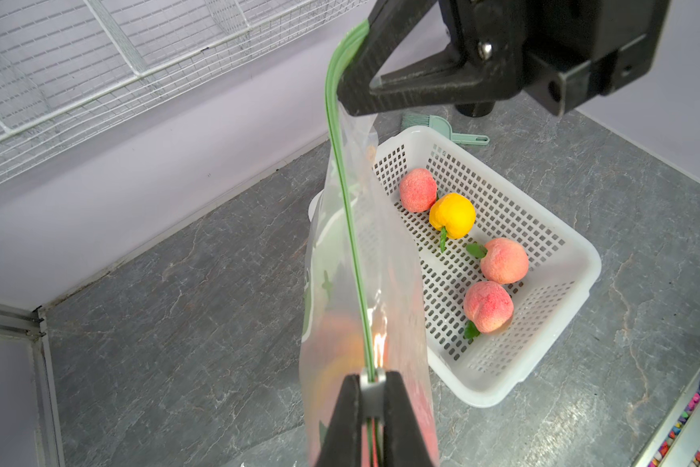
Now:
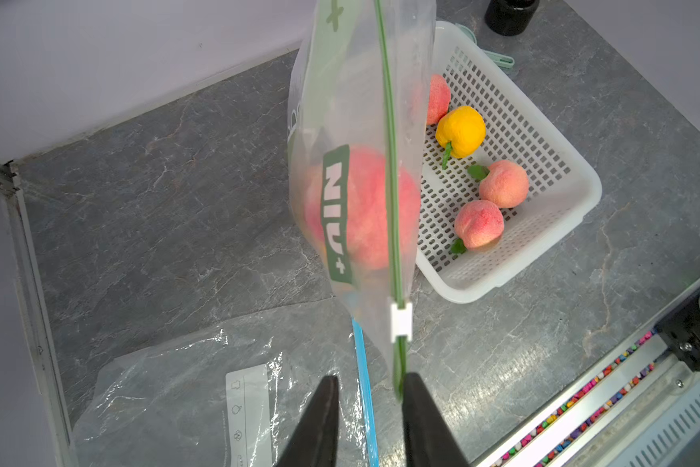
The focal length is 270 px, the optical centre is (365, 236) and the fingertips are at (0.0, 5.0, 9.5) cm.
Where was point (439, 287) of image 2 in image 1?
[458, 390]
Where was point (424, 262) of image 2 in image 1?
[436, 361]
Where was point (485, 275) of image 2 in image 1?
[505, 368]
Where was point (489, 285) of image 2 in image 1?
[512, 382]
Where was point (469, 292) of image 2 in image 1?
[492, 394]
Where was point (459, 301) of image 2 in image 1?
[484, 406]
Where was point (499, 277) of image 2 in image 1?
[520, 369]
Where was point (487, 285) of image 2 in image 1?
[509, 381]
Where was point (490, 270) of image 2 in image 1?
[509, 362]
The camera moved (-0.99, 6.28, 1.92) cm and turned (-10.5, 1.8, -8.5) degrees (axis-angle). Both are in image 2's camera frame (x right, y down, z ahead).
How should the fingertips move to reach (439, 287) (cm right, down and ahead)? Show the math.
Same point in image 1: (458, 390)
Lens distortion: small, but non-square pixels can throw off triangulation
Depth by eye ≈ 30.3 cm
Right of the camera ≈ 8.3 cm
Down from the camera ≈ 5.3 cm
From the fingertips = (right, down, depth) - fingertips = (8.3, 5.3, 30.3) - (0.0, 5.0, 9.5) = (8.3, 0.3, 20.8) cm
Would the fingertips close on that exact spot? no
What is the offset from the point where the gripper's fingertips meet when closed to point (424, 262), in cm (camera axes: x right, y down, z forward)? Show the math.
Same point in image 1: (436, 361)
Lens distortion: small, but non-square pixels can throw off triangulation
Depth by eye ≈ 31.3 cm
Right of the camera ≈ 6.8 cm
Down from the camera ≈ 2.8 cm
From the fingertips = (right, down, depth) - fingertips = (6.8, 2.8, 31.3) - (0.0, 5.0, 9.5) = (6.8, -2.2, 21.8) cm
Would the fingertips close on that exact spot? no
